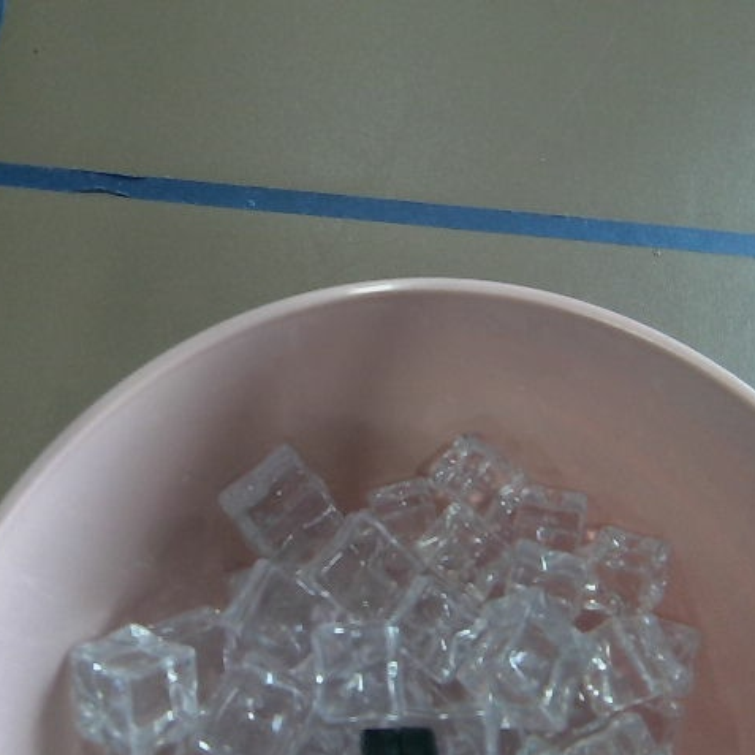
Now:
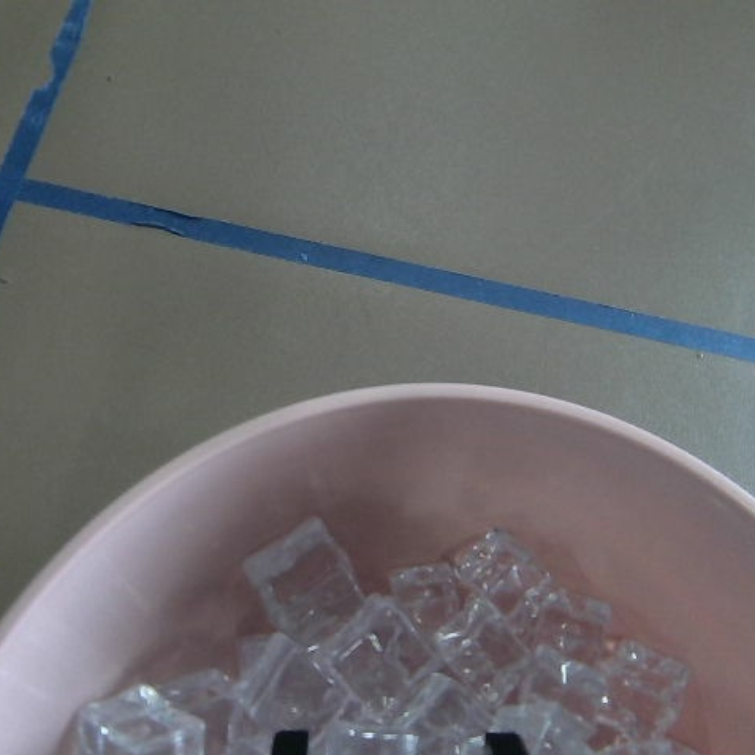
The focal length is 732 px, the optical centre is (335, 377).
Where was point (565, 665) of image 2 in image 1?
[546, 555]
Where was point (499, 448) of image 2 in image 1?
[450, 345]
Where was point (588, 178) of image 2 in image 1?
[527, 92]
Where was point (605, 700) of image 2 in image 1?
[590, 587]
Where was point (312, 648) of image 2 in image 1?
[298, 572]
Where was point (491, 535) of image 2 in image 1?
[460, 441]
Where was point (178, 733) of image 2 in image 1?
[168, 659]
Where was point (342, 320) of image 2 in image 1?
[297, 260]
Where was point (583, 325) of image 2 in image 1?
[537, 237]
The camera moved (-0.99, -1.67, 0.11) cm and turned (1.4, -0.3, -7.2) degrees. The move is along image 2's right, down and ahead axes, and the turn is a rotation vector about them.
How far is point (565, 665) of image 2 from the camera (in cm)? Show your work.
Match in image 1: (546, 555)
Lens distortion: small
Without the rotation = (546, 555) rotated by (-1.4, 0.3, 7.2) degrees = (526, 600)
Shift in y = 600 − 665 = -65 px
Pixels from centre = 600 − 377 = 223 px
Depth = (focal length × move down − pixels from centre × move ahead) ÷ shift = (732 × (-1.67) − 223 × 0.11) ÷ (-65) = (-1222.44 − 24.53) ÷ (-65) = -1246.97 ÷ (-65) = 19.2 cm
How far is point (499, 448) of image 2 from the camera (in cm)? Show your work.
Match in image 1: (450, 345)
Lens distortion: small
Without the rotation = (450, 345) rotated by (-1.4, 0.3, 7.2) degrees = (456, 378)
Shift in y = 378 − 448 = -70 px
Pixels from centre = 378 − 377 = 1 px
Depth = (focal length × move down − pixels from centre × move ahead) ÷ shift = (732 × (-1.67) − 1 × 0.11) ÷ (-70) = (-1222.44 − 0.11) ÷ (-70) = -1222.55 ÷ (-70) = 17.5 cm
